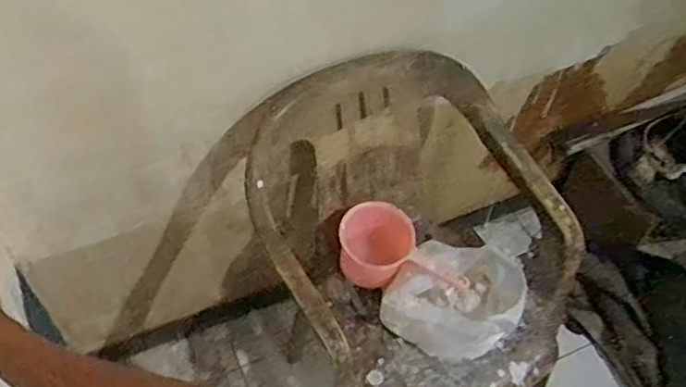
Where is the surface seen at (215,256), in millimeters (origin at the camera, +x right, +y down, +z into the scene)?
(-308, 153, 1576)

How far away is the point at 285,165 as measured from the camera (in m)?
1.37

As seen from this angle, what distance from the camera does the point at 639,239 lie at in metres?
2.05

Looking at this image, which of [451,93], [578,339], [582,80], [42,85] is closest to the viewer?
[42,85]

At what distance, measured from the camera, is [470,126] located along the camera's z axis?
4.709 ft

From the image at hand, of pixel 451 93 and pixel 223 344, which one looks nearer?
pixel 451 93

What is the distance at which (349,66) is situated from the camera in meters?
1.17

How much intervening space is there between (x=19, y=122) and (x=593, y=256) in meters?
1.36

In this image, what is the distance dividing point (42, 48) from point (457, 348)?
88.6 cm

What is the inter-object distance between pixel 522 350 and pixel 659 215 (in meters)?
1.13

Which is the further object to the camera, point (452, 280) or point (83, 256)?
point (83, 256)

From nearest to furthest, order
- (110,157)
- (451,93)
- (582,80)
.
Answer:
(110,157), (451,93), (582,80)

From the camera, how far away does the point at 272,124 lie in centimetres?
123.2

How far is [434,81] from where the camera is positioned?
138.4 centimetres

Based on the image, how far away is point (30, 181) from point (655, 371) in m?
1.63

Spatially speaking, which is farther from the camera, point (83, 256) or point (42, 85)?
point (83, 256)

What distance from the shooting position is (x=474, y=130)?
1439 millimetres

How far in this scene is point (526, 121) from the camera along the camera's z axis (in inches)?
75.34

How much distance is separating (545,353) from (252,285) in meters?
0.72

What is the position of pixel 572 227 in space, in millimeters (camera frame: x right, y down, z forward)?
(441, 65, 1248)

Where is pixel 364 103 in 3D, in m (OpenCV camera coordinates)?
(0.042, -0.172, 1.244)

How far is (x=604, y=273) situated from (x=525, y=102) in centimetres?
50.5

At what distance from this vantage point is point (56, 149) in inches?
42.99
